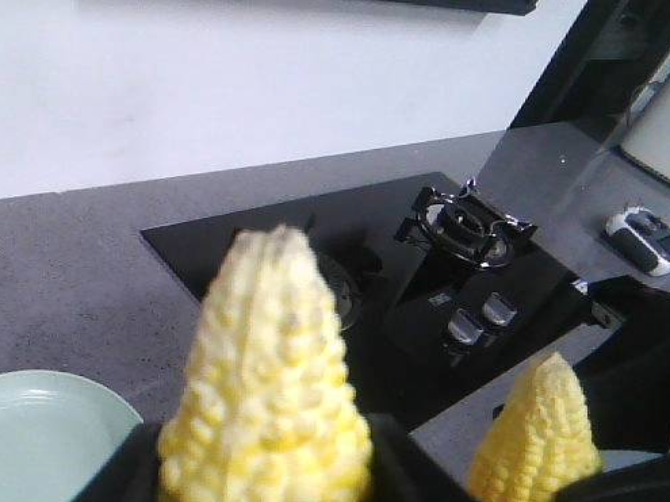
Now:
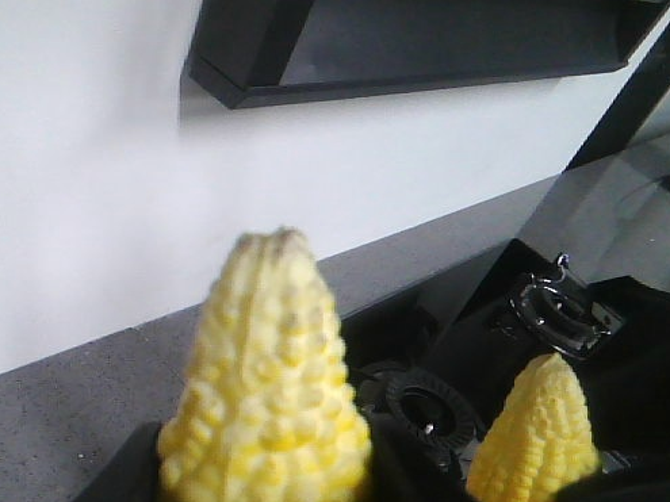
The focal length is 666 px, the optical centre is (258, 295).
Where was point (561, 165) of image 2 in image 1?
[506, 123]
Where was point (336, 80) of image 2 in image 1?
out of view
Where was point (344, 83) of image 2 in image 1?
out of view
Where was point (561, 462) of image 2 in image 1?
moved
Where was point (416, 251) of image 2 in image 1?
[338, 171]
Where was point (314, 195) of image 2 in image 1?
[225, 95]
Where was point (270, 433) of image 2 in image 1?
moved
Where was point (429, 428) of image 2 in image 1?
hidden
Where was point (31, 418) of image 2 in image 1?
out of view
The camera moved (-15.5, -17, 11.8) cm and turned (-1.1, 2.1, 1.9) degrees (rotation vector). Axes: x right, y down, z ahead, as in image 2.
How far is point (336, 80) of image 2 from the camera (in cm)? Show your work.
In image 1: out of view, so can't triangulate
Depth by eye ≈ 54.7 cm
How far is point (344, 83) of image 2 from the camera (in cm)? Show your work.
In image 1: out of view, so can't triangulate
Depth by eye ≈ 55.8 cm
